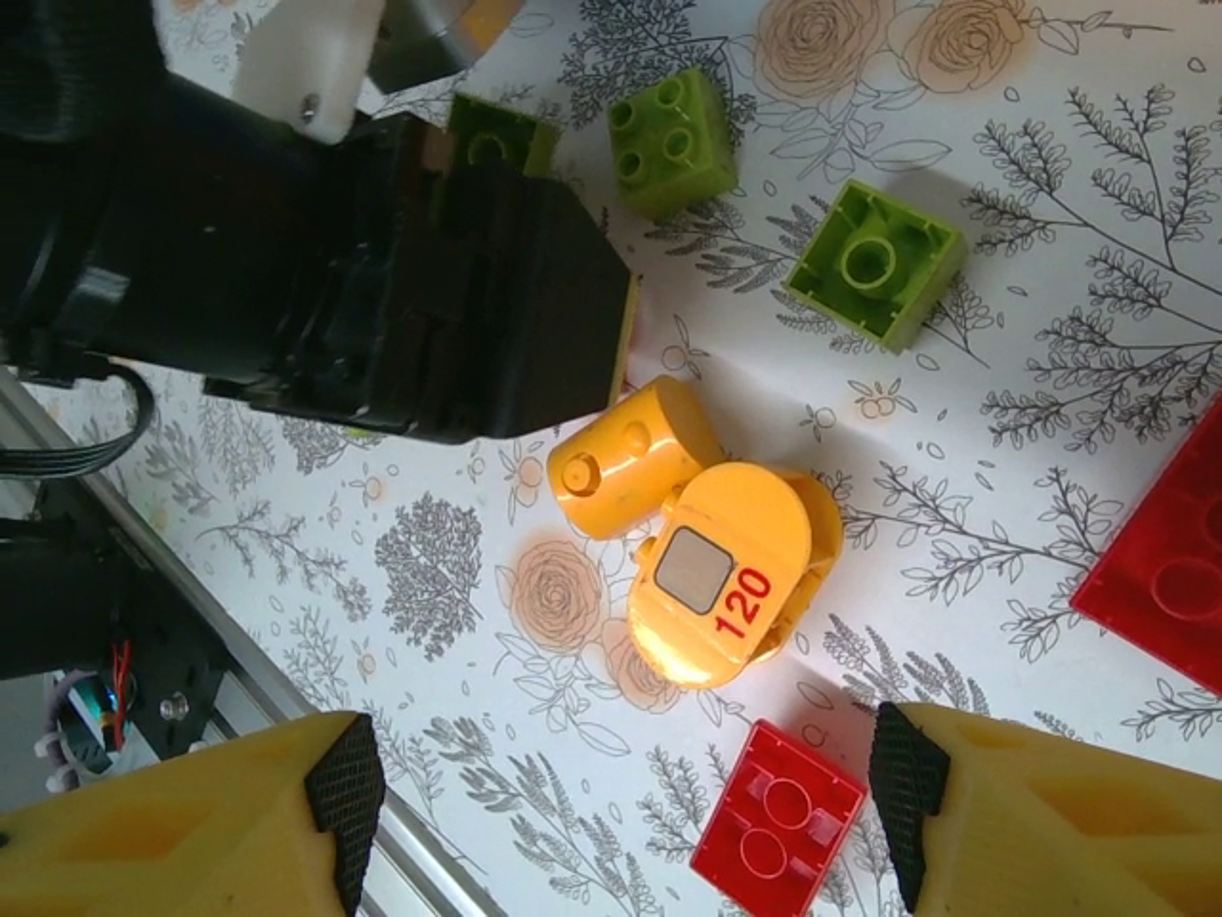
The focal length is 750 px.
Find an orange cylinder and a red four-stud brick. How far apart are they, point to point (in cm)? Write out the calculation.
Orange cylinder: at (629, 449), depth ≈ 21.0 cm
Red four-stud brick: at (781, 833), depth ≈ 19.3 cm
Offset in the image plane ≈ 10.8 cm
Depth offset = 21.0 - 19.3 = 1.7 cm
Distance = sqrt(offset in the image plane^2 + depth offset^2) = sqrt(10.8^2 + 1.7^2) = 10.9 cm
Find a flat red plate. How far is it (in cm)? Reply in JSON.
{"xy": [1169, 545], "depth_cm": 15.3}
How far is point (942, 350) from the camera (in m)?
0.20
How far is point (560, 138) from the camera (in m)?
0.26
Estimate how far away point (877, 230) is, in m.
0.19
